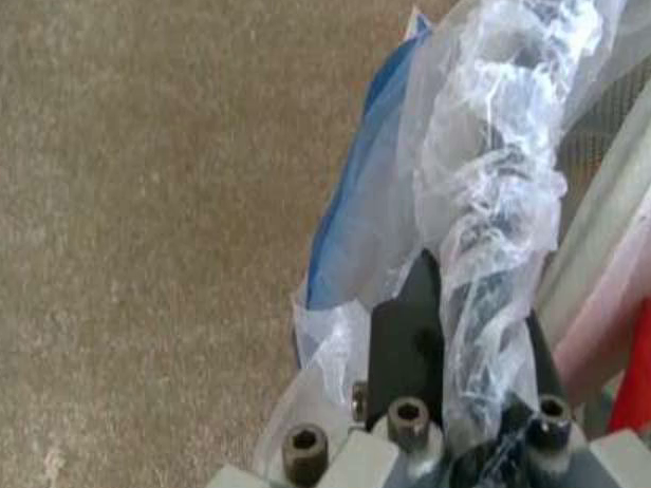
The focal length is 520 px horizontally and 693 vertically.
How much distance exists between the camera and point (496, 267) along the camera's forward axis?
95mm

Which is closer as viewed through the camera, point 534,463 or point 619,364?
point 534,463

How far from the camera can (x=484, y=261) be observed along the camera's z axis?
95 mm

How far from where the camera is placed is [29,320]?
391 mm

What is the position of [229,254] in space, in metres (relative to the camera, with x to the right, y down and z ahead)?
(-0.074, 0.007, 0.425)

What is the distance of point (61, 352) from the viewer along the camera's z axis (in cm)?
38.8

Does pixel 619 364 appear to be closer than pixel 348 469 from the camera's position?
No

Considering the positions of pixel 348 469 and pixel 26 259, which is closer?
pixel 348 469

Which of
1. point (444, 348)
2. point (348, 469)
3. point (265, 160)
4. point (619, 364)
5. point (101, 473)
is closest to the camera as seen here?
point (348, 469)

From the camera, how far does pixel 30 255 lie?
1.326ft

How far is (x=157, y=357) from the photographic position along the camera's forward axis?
15.58 inches

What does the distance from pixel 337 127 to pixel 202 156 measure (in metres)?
0.117

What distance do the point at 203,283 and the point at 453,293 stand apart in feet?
1.115

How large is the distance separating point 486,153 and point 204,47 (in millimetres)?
413

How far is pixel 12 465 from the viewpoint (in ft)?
1.197

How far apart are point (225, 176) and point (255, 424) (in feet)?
0.505

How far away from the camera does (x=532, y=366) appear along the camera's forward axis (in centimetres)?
9.4

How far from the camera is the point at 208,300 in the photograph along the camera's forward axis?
0.412 metres

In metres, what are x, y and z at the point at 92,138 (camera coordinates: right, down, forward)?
(-0.179, -0.060, 0.435)

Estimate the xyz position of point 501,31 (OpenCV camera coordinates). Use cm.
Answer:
(3.6, -3.3, 10.4)

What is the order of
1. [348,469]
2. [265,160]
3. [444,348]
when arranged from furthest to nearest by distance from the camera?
1. [265,160]
2. [444,348]
3. [348,469]

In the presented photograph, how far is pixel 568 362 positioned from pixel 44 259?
38.5 cm
